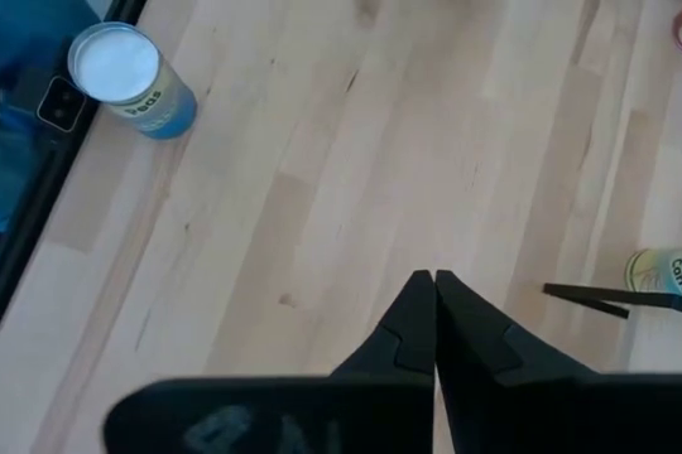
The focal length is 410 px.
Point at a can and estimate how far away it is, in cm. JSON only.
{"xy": [121, 71], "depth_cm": 33.6}
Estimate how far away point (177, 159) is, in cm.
42.3
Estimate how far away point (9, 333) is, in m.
0.384
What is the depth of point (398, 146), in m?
0.460
